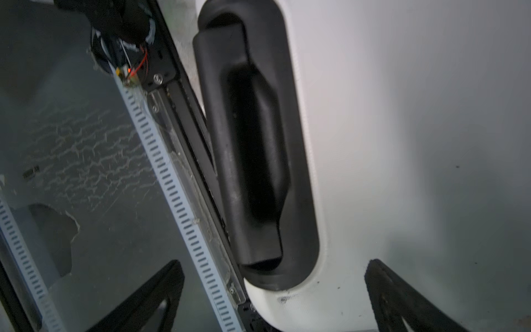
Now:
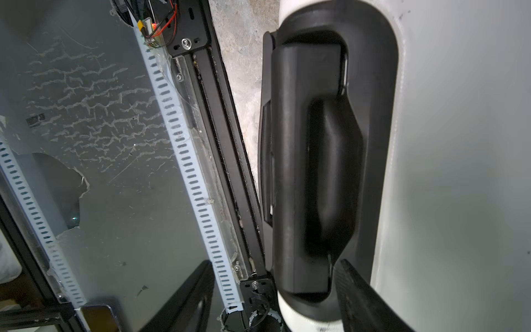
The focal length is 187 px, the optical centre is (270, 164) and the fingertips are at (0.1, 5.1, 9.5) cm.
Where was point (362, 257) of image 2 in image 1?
[302, 208]
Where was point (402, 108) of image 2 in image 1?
[299, 58]
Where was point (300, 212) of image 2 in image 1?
[239, 176]
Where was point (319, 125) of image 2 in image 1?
[250, 100]
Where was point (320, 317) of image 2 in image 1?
[279, 286]
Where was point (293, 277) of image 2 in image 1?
[246, 248]
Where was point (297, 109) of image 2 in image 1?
[216, 80]
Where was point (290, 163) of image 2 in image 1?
[222, 130]
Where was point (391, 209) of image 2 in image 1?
[315, 149]
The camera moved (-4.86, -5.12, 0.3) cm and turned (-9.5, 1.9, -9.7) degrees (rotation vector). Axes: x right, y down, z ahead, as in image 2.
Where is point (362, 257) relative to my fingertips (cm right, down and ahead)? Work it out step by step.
Match in image 1: (302, 208)
Lens distortion: small
With the camera's turn undone = (302, 208) rotated by (9.5, -1.9, 9.7) degrees = (290, 180)
Shift in y = 180 - 257 = -77 px
Pixels from centre = 180 - 164 = 16 px
Depth = (focal length × move down - pixels from centre × move ahead) / shift = (187 × (-5.12) - 16 × 0.3) / (-77) = (-957.44 - 4.8) / (-77) = -962.24 / (-77) = 12.5 cm
Right of the camera ≈ 6.2 cm
Down from the camera ≈ 5.8 cm
Offset = (right, down, depth) - fingertips = (6.2, 5.8, 12.5) - (0.1, 5.1, 9.5) = (6.1, 0.7, 3.0) cm
Between the fingers? no
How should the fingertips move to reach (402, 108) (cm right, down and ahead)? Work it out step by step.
Match in image 1: (299, 58)
Lens distortion: small
With the camera's turn undone = (299, 58) rotated by (9.5, -1.9, 9.7) degrees = (318, 20)
Shift in y = 20 - 108 = -88 px
Pixels from centre = 20 - 164 = -144 px
Depth = (focal length × move down - pixels from centre × move ahead) / shift = (187 × (-5.12) - (-144) × 0.3) / (-88) = (-957.44 - (-43.2)) / (-88) = -914.24 / (-88) = 10.4 cm
Right of the camera ≈ 7.4 cm
Down from the camera ≈ -2.9 cm
Offset = (right, down, depth) - fingertips = (7.4, -2.9, 10.4) - (0.1, 5.1, 9.5) = (7.3, -8.0, 0.9) cm
Between the fingers? no
